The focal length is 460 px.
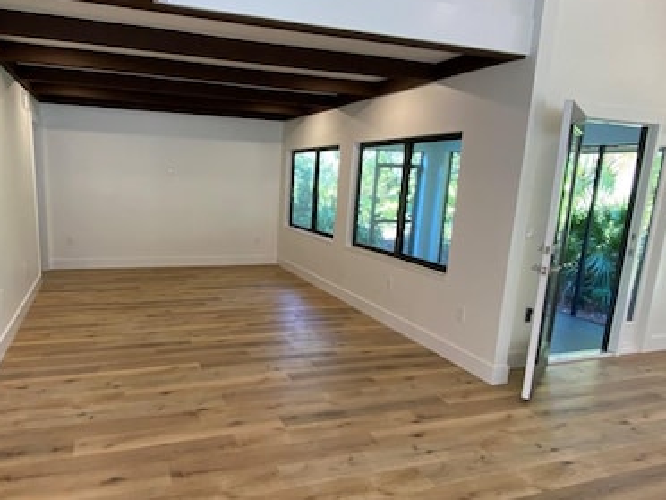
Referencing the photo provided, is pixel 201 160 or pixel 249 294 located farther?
pixel 201 160

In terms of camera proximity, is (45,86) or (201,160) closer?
(45,86)

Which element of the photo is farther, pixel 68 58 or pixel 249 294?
pixel 249 294

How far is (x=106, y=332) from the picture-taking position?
13.1ft

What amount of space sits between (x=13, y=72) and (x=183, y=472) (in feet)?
13.2

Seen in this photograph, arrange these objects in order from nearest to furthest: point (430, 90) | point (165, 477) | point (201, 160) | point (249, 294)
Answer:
point (165, 477) → point (430, 90) → point (249, 294) → point (201, 160)

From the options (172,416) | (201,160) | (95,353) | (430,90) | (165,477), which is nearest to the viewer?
(165,477)

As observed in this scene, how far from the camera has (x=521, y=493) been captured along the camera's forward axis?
240 cm

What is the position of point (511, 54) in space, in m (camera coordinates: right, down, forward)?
(1.15, -1.31, 3.36)

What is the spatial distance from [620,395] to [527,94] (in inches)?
89.7

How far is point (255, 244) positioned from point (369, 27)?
16.6 feet

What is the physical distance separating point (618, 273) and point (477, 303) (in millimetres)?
1703

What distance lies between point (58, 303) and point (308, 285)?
3.15 metres

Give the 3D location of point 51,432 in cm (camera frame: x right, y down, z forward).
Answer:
(-162, 105, 239)

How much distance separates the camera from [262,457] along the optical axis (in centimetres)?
241

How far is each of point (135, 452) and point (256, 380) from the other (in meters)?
1.11

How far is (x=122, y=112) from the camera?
20.8 ft

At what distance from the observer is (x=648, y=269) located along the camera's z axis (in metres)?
4.59

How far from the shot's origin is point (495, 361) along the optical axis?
3.61 meters

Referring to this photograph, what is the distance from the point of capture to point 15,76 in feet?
13.4

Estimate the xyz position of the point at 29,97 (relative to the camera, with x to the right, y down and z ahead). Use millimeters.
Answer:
(-3670, -1831, 5075)

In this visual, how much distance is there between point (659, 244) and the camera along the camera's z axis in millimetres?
4528

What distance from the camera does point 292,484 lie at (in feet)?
7.33
